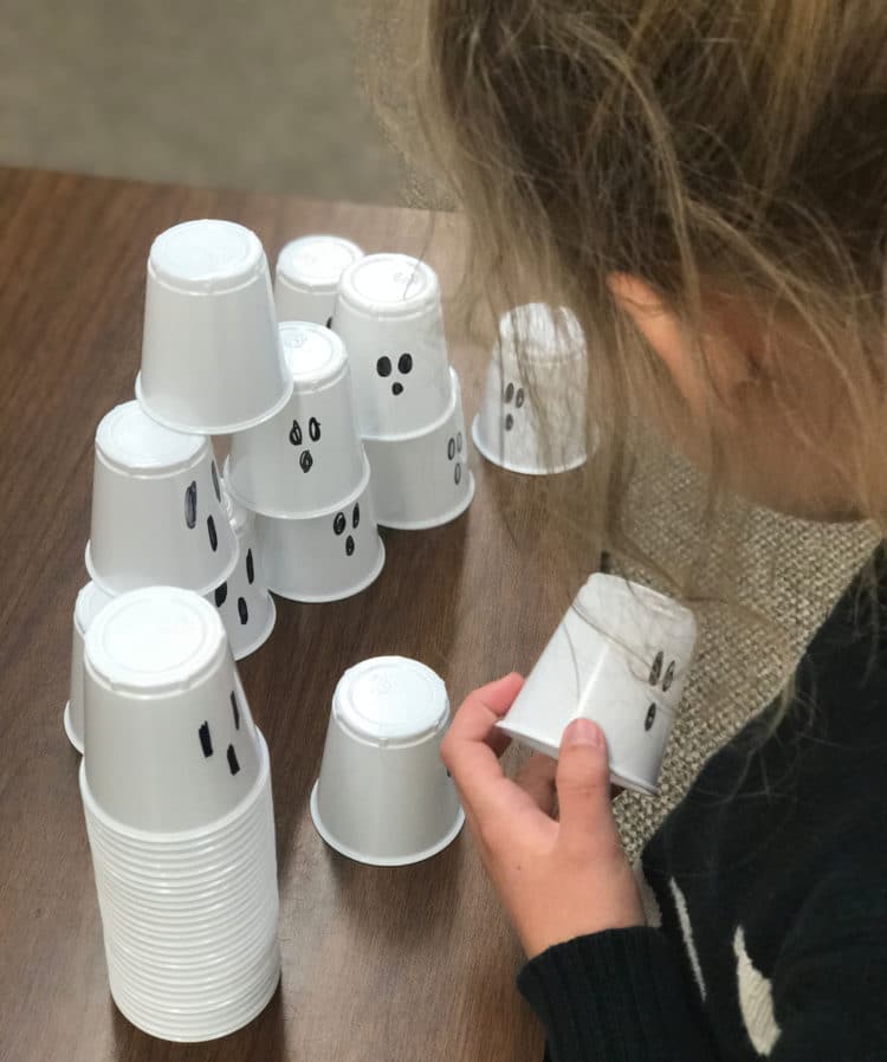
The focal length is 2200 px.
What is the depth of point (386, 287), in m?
1.029
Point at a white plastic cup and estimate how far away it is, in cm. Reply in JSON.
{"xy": [164, 714], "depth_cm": 77.5}
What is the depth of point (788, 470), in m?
0.811
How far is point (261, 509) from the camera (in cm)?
100.7
